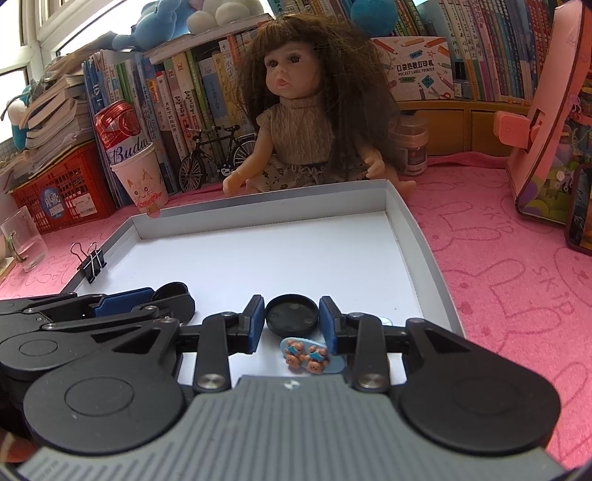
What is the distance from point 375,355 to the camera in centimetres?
6.8

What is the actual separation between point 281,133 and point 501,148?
0.33 m

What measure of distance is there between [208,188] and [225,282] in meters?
0.23

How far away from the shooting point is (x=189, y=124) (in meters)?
0.41

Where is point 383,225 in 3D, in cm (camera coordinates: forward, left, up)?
(24.5, -8.3, 1.0)

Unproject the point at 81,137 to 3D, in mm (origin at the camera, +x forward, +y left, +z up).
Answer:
(367, 382, 178)

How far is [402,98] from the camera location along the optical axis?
1.102 ft

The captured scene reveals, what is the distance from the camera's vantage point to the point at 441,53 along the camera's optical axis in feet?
0.95

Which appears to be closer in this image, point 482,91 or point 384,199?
point 384,199

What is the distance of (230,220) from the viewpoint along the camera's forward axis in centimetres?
28.9

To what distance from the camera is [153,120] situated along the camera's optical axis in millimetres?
401

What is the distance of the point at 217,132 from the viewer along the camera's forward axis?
0.42 meters

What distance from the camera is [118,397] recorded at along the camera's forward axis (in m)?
0.04

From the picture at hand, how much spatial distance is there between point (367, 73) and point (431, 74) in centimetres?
15.1

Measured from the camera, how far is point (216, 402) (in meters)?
0.05

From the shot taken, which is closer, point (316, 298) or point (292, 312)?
point (292, 312)

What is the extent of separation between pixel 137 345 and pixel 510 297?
21.7 cm

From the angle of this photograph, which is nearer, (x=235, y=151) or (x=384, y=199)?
(x=384, y=199)

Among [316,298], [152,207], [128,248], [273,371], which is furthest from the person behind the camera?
[152,207]

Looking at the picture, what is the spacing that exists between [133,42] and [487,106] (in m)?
0.61

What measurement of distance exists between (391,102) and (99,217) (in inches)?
21.09

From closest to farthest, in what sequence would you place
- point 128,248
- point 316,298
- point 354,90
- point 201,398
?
point 201,398 < point 316,298 < point 354,90 < point 128,248

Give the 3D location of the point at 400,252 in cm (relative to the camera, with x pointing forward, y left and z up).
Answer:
(21.0, -8.6, -1.3)
